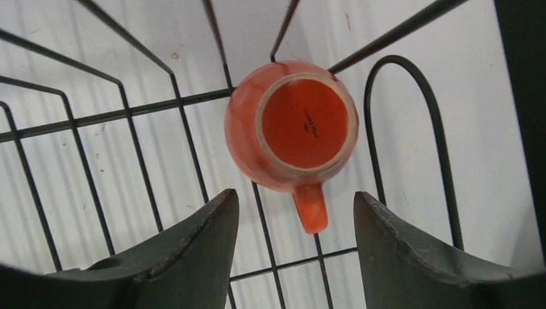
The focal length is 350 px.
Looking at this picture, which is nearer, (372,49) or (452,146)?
(372,49)

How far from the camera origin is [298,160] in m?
0.128

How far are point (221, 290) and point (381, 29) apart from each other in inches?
6.85

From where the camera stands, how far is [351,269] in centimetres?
21.6

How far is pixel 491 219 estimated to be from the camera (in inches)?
8.72

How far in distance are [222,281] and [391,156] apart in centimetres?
13.8

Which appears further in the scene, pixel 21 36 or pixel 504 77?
pixel 504 77

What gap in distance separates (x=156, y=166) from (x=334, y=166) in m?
0.115

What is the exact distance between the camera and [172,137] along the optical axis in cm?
20.2

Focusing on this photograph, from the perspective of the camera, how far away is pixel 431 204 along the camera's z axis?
218 mm

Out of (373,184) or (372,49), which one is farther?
(373,184)

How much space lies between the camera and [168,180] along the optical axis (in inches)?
8.01

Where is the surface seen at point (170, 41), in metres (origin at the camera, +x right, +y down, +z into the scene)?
(-0.057, -0.063, 0.199)

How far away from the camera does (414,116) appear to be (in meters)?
0.213

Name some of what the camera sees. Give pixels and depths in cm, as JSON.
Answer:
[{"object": "small orange cup", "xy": [293, 127], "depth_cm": 12.8}]

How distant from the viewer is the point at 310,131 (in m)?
0.129

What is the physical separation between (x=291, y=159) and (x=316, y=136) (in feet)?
0.041

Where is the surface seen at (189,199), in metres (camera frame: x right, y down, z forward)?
(-0.048, 0.026, 0.205)
